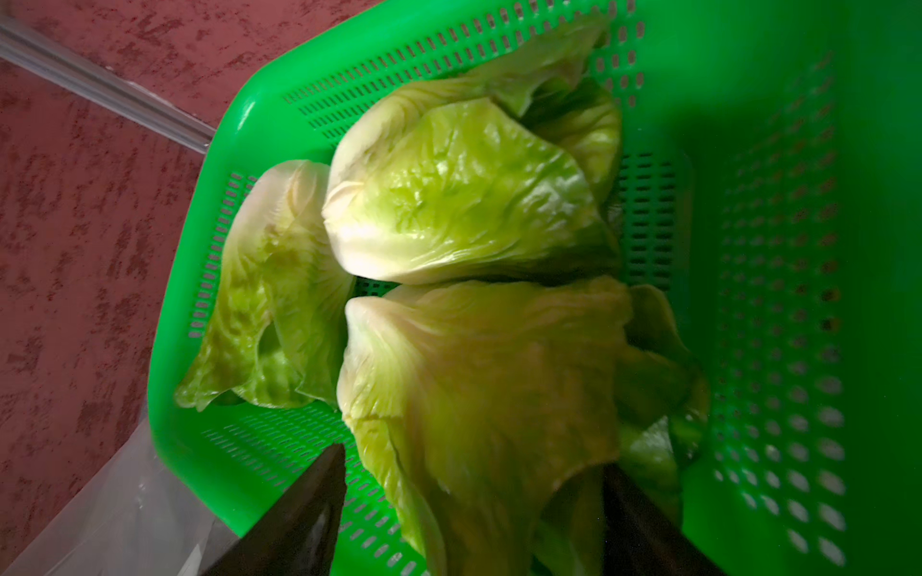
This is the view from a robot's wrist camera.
Q1. If we only count the gripper's forward direction, how far is the green basket at [766, 97] from the fingertips? I need it in cm.
A1. 7.5 cm

Q2. What vertical offset, in the gripper frame, lies between the green basket at [766, 97] and the gripper's approach axis? I need it in cm.
A2. Up by 9.2 cm

Q3. Check: the green basket at [766, 97] lies to the left of the end effector? Return a boolean.
A3. False

Q4. Where's the bagged cabbage at [475, 169] relative to you, gripper frame, all three ways? I need it in cm.
A4. Right by 0.6 cm, up by 6.9 cm, forward by 6.2 cm

